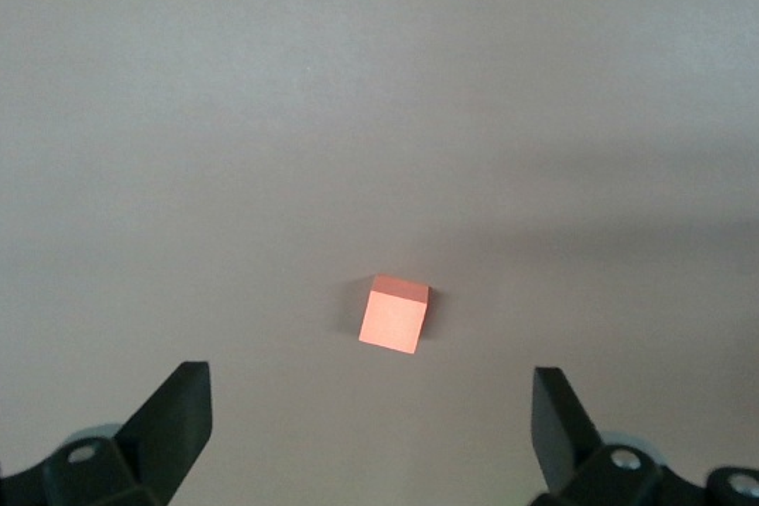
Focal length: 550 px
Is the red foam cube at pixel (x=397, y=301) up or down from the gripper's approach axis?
down
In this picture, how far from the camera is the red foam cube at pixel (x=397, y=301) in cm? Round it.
59
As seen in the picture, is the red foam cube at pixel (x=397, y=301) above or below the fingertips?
above
